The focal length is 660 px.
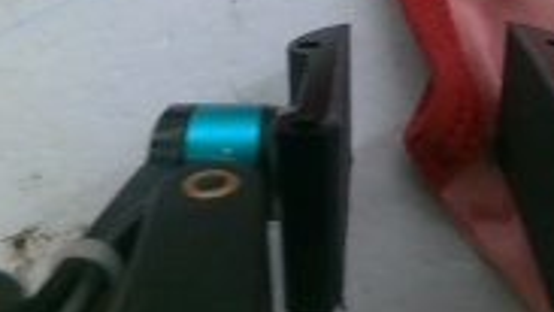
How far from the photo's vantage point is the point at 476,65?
0.319ft

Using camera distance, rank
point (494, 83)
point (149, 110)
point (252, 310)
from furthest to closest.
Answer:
point (149, 110), point (494, 83), point (252, 310)

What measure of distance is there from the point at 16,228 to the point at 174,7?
1.82 inches

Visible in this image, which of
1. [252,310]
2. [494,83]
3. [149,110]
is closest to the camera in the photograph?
[252,310]

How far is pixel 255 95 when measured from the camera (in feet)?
0.384

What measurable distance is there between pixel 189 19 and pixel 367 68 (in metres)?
0.035

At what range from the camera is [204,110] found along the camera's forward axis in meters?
0.085

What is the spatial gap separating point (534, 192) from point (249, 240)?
0.130ft

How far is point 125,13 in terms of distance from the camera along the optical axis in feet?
0.412

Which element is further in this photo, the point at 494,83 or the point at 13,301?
the point at 494,83

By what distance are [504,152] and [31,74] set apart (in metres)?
0.084

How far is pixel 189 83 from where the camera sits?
11.9 cm

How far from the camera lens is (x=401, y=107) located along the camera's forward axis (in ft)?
0.354

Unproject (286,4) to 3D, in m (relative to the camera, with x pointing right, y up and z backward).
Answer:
(0.002, 0.028, -0.122)

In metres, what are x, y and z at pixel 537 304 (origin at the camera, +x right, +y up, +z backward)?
(0.040, -0.023, -0.099)

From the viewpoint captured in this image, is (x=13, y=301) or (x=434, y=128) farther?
(x=434, y=128)

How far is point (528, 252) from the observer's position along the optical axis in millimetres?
102

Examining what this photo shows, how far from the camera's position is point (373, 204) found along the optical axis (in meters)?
0.108

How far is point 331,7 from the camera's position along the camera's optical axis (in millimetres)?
121

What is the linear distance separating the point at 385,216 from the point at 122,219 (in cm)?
4.7

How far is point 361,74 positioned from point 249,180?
1.93 inches

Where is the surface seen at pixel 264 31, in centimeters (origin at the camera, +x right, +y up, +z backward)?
(-0.2, 2.3, -12.1)

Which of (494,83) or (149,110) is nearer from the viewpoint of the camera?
(494,83)
